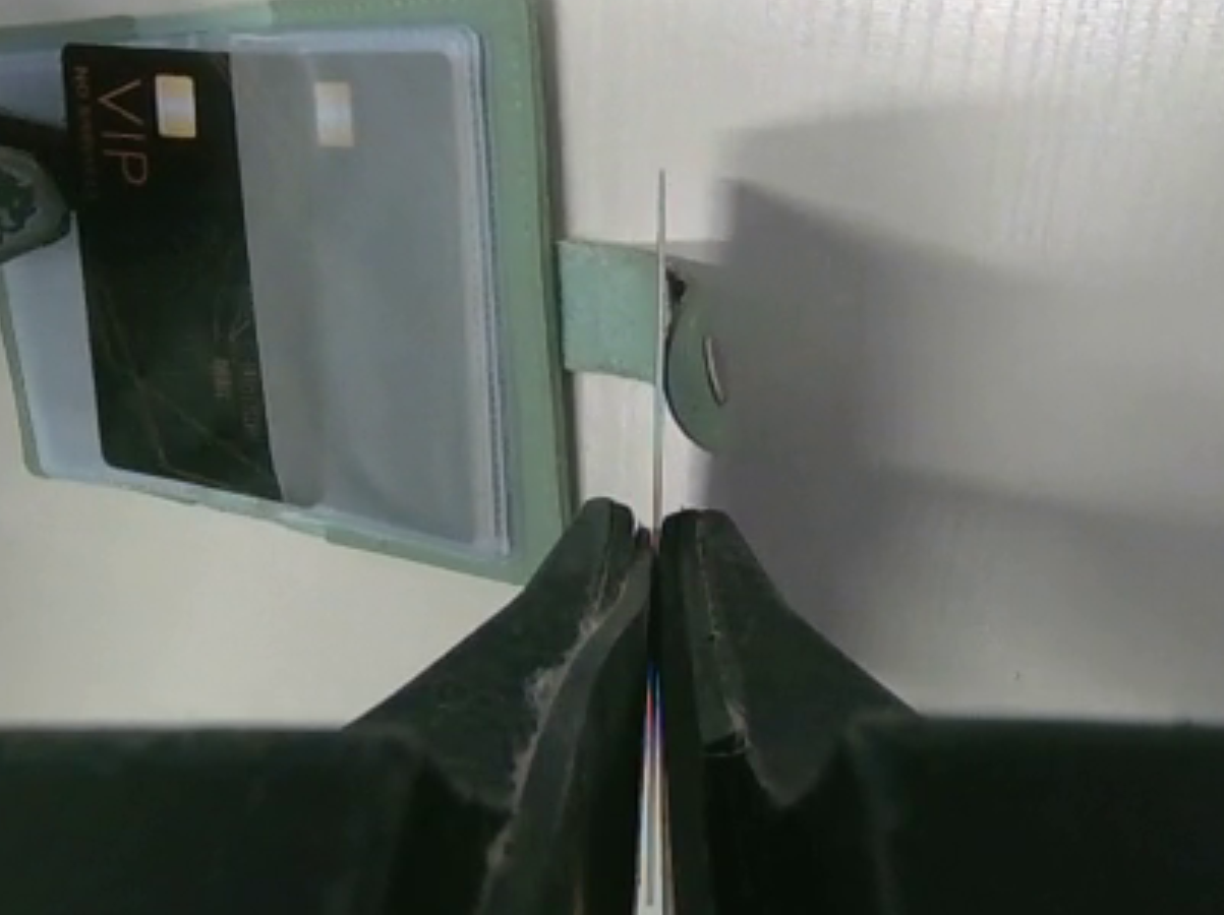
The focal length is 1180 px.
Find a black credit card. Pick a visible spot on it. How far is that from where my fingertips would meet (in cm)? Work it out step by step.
Where the fingertips would meet: pixel (662, 539), depth ≈ 14.9 cm
Black credit card: pixel (151, 114), depth ≈ 21.9 cm
Ahead = object depth - fingertip depth = 21.9 - 14.9 = 7.0 cm
Right of the fingertips ≈ -9.8 cm
Down from the fingertips ≈ -7.1 cm
Total distance = √(ahead² + right² + down²) = √(7.0² + (-9.8)² + (-7.1)²) = 14.0 cm
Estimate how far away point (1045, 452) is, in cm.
16.8
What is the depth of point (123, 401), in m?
0.245
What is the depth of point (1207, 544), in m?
0.160
